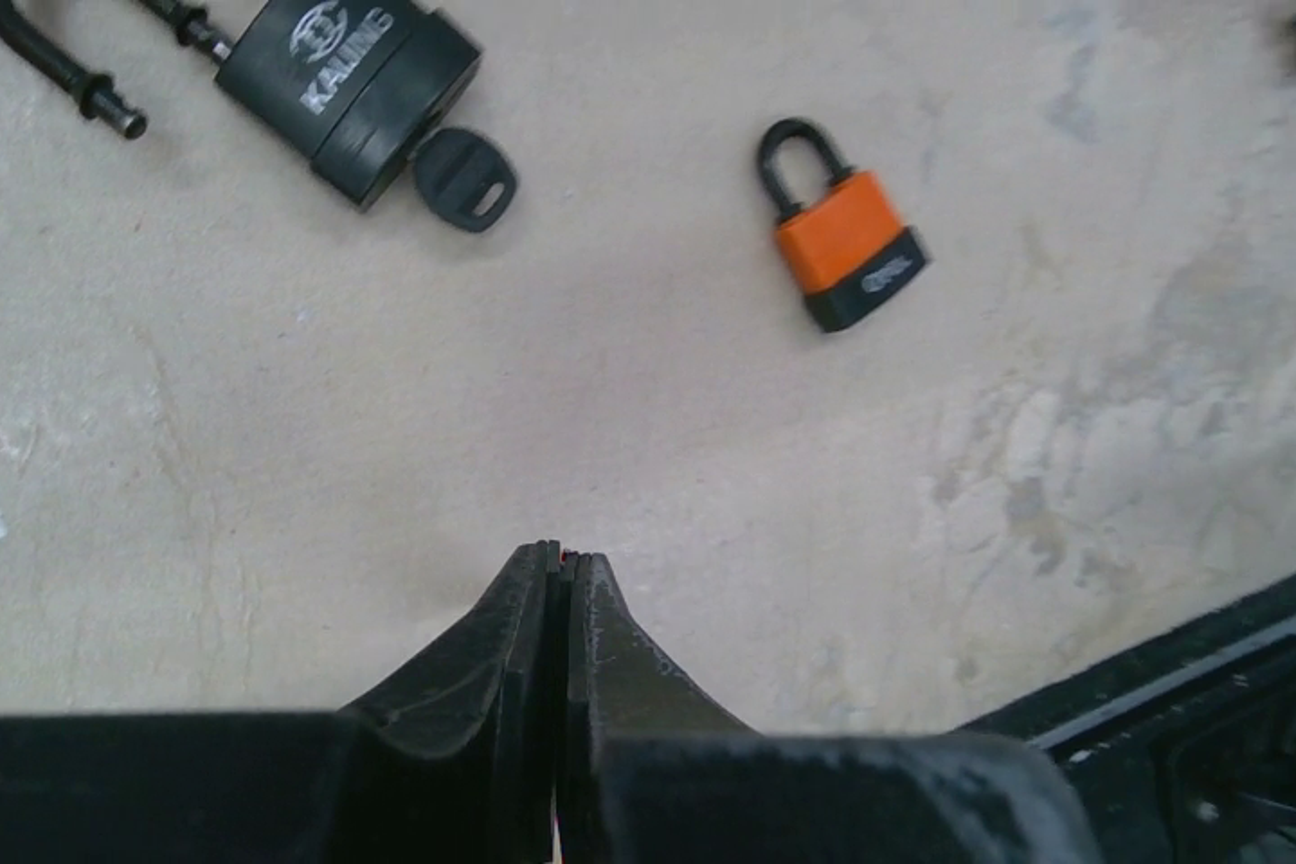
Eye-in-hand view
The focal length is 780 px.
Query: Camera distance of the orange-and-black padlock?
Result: It's 26.7 centimeters away.
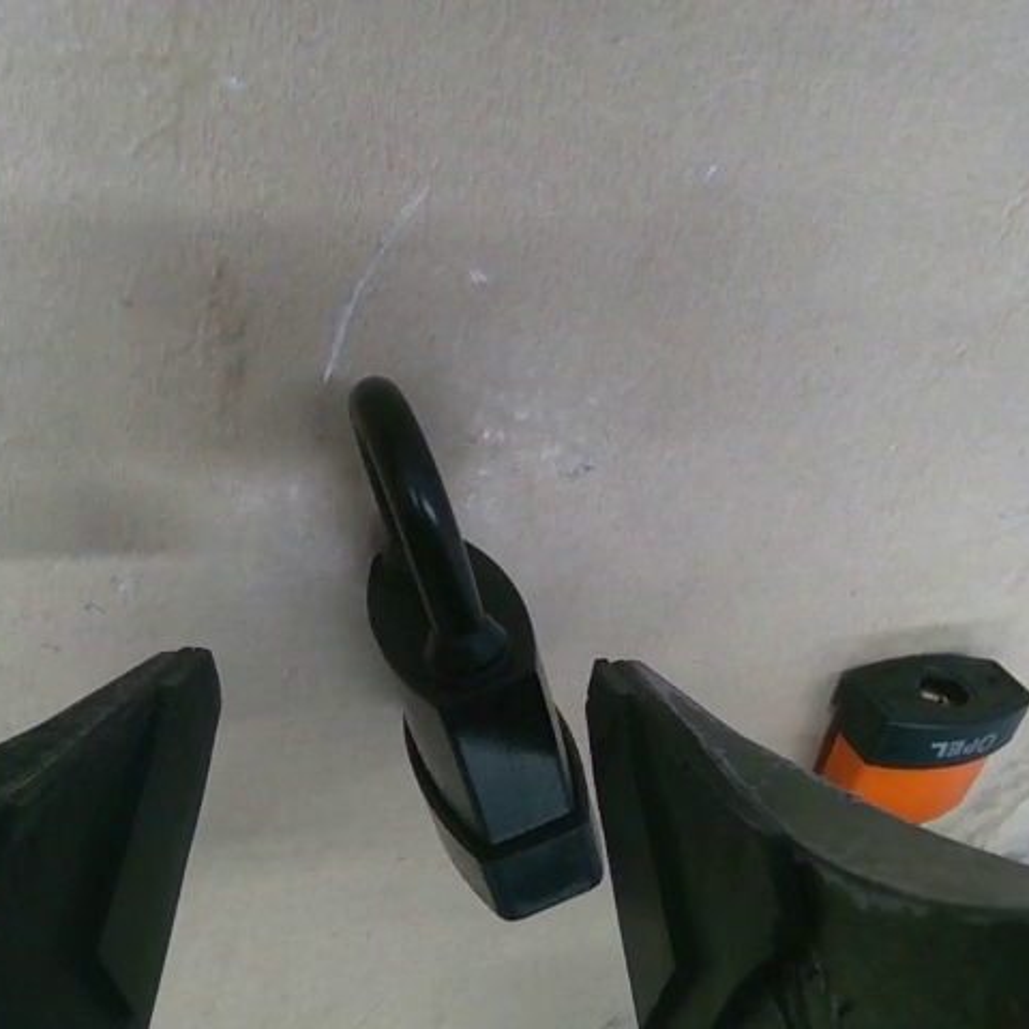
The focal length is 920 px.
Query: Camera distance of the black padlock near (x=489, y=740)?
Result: It's 14.1 centimeters away.
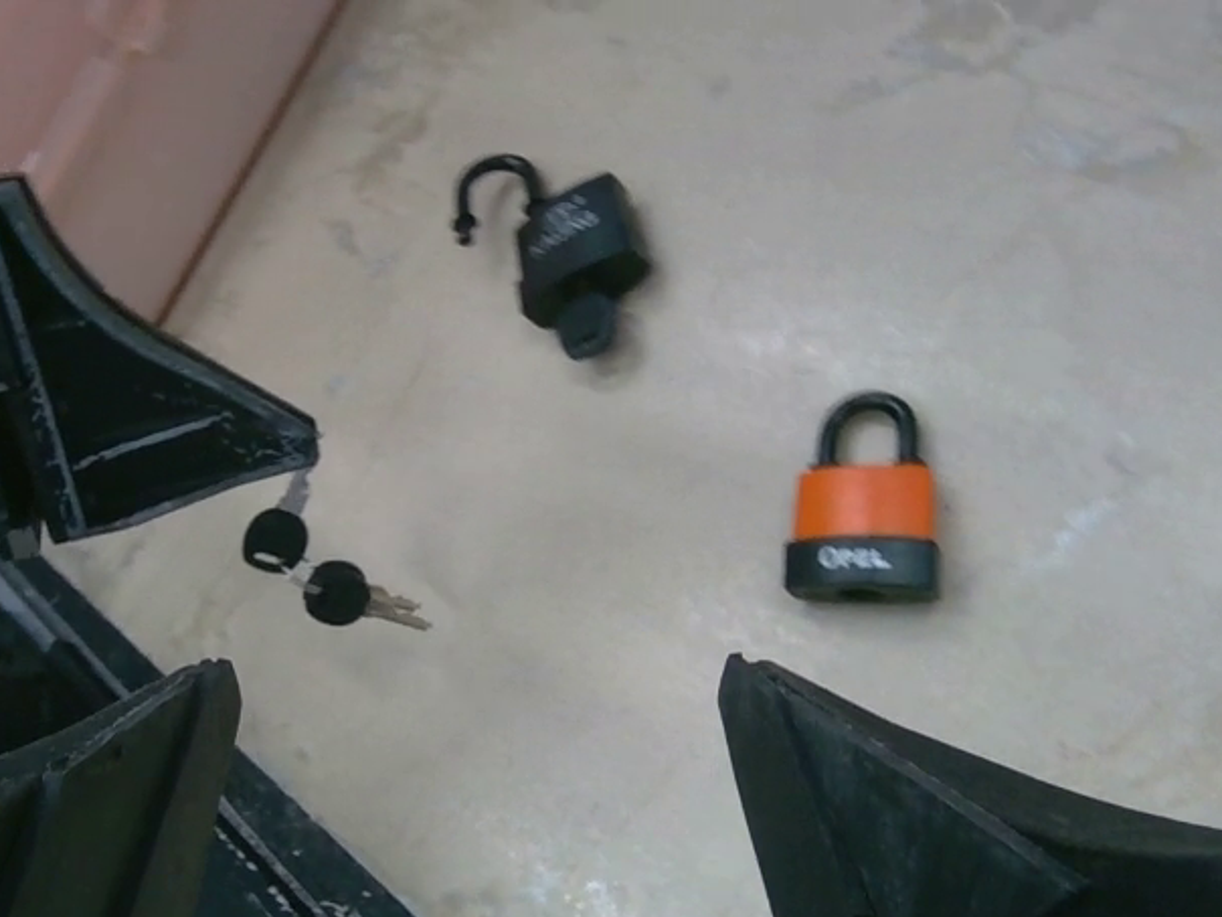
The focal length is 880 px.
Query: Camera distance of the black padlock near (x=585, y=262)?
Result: It's 35.7 centimeters away.
